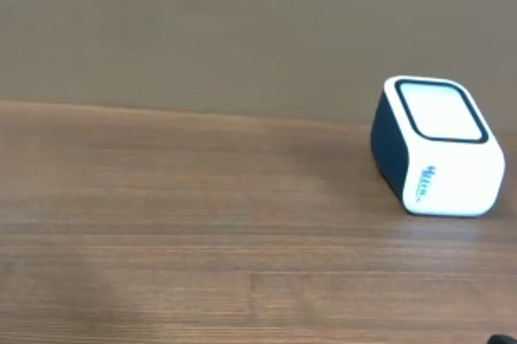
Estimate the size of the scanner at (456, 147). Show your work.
Real span ~ 11.4 cm
Opposite edges: (372, 142), (503, 151)
Apparent span = sqrt((503 - 372)**2 + (151 - 142)**2) = 131 px
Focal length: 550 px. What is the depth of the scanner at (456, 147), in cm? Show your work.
Distance from the camera = focal length * real span / apparent span = 550 * 11.4 / 131 = 47.9 cm
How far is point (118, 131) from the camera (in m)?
0.567
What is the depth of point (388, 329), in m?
0.356
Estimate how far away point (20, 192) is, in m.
0.454
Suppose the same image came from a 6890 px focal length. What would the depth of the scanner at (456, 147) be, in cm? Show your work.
Distance from the camera = focal length * real span / apparent span = 6890 * 11.4 / 131 = 599.6 cm
